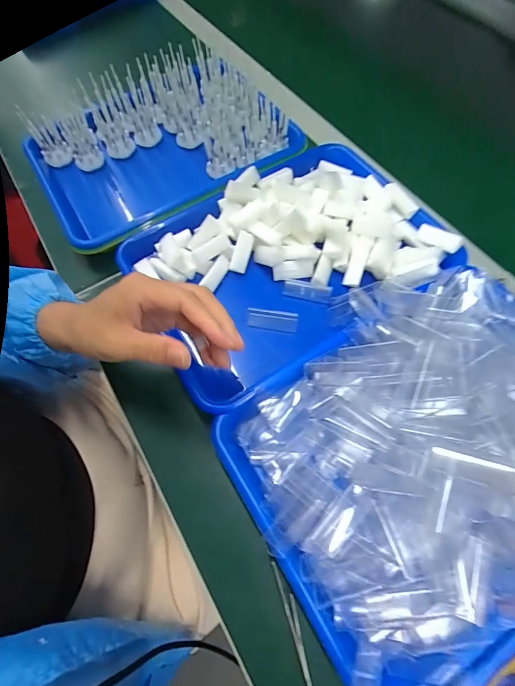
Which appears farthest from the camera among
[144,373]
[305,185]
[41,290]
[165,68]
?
[165,68]

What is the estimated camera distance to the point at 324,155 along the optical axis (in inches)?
18.29

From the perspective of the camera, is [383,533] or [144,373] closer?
[383,533]

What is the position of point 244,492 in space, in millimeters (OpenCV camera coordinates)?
(-10, 125, 300)

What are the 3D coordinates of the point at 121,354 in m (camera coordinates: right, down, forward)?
(-0.100, 0.008, 0.264)

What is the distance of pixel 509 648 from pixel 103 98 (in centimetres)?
68.7

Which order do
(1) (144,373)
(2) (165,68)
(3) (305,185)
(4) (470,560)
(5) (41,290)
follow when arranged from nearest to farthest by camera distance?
(4) (470,560), (5) (41,290), (1) (144,373), (3) (305,185), (2) (165,68)

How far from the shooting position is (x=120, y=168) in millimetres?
497

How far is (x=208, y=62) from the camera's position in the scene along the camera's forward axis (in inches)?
19.51

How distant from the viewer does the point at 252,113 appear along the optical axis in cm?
48.8

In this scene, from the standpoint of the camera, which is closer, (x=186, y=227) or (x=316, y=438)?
(x=316, y=438)

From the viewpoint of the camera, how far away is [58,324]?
28.6cm

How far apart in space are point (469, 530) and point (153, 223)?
1.421 ft

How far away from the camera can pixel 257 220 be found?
0.413 meters

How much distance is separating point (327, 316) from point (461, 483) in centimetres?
19.4

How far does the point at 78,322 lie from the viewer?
273mm

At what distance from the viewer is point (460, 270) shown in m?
0.367

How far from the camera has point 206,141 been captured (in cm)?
48.0

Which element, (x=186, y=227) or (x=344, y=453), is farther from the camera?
(x=186, y=227)

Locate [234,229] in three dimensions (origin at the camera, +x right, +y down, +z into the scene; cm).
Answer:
(-2.7, -12.9, 40.9)

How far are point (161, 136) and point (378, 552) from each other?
1.825 ft

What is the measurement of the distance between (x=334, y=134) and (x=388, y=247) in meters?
0.299

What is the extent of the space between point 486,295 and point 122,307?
351 mm
